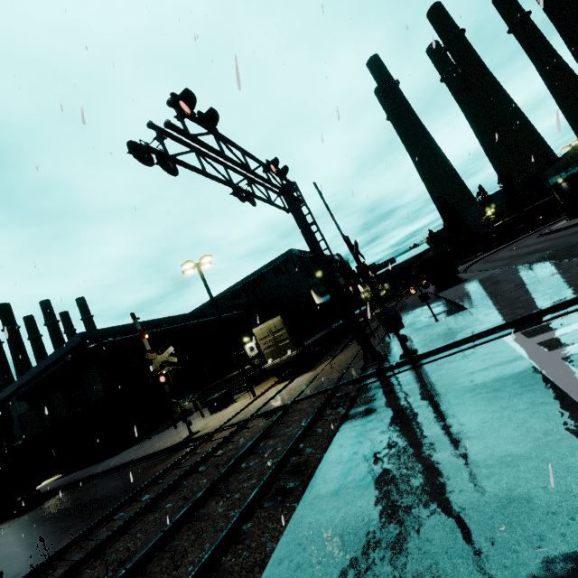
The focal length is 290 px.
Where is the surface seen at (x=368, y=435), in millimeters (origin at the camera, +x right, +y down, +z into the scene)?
(1857, 3410, 6715)

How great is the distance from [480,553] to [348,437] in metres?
4.28

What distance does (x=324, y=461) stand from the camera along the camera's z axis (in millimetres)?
6488

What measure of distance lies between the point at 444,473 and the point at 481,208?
88.9 metres

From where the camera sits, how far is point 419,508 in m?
3.94

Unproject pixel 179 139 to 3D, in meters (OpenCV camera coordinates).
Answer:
(-3.01, -4.10, 7.93)

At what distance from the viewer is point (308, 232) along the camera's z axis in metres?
13.0

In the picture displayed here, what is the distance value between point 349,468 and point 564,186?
51894mm

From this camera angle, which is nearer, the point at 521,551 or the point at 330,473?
the point at 521,551

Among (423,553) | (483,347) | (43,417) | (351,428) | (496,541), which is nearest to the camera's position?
(496,541)

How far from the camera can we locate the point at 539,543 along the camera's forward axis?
2.83 metres

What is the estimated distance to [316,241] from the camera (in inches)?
509

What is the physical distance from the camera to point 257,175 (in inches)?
376

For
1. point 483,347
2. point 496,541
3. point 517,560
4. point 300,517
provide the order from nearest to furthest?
point 517,560 → point 496,541 → point 300,517 → point 483,347

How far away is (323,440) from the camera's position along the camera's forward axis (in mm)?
7559

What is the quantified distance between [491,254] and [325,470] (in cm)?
6416

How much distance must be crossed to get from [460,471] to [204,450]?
1066cm

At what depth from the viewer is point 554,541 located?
2.79m

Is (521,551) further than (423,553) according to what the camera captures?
No

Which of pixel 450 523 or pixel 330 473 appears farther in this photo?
pixel 330 473

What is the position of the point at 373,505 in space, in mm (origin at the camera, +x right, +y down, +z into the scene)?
(1292, 3309, 4422)

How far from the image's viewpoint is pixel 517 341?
7.98m

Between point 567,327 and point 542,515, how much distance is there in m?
6.32
